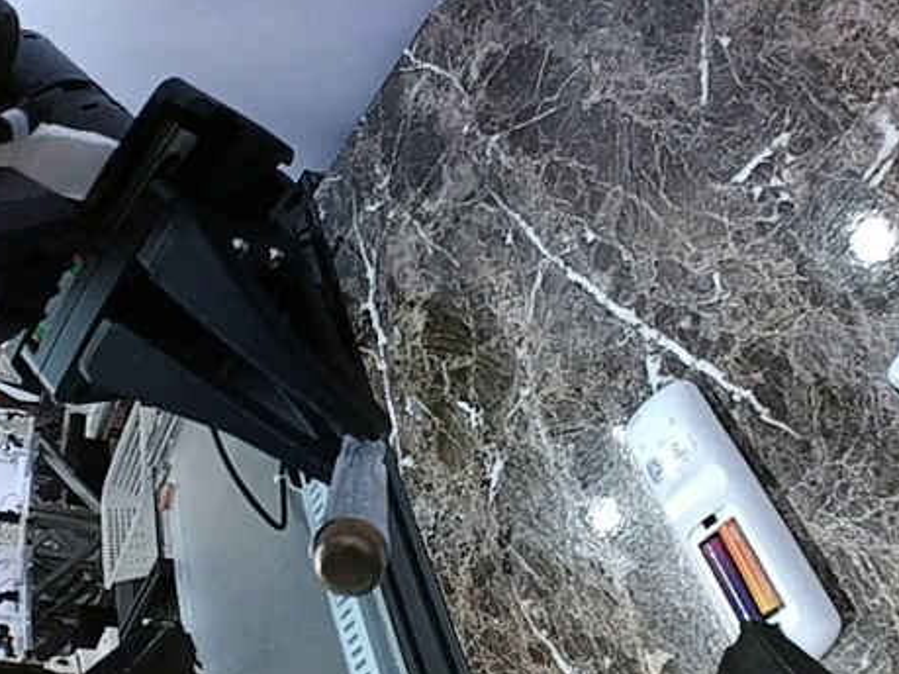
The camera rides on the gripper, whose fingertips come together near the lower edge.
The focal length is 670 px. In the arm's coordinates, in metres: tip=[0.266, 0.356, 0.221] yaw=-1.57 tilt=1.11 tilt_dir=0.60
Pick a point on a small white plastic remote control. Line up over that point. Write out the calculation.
Small white plastic remote control: at (745, 557)
Where the gripper would land: (861, 583)
Error right in the image: about -0.044 m
Error up in the image: about 0.017 m
Image right, in the arm's axes = (cos(yaw), sin(yaw)) = (cos(-1.57), sin(-1.57)) = (0.001, -1.000)
Image up, in the arm's axes = (-sin(yaw), cos(yaw)) = (1.000, 0.001)
Move = error right * image right + error up * image up = -0.044 * (0.001, -1.000) + 0.017 * (1.000, 0.001) = (0.017, 0.044) m
Target = tip + move = (0.266, 0.356) + (0.017, 0.044) = (0.283, 0.400) m
Distance to move = sqrt(0.017^2 + 0.044^2) = 0.047 m
Lined up before the move (within 0.02 m)? 0.047 >= 0.02, so no
